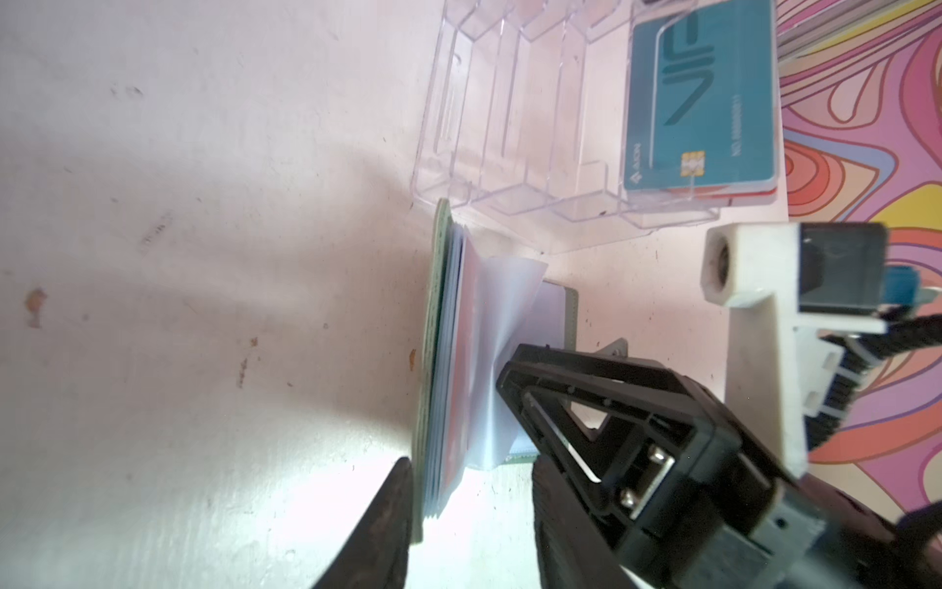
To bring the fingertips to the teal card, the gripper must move 10.3cm right, 9.2cm up and 10.2cm forward.
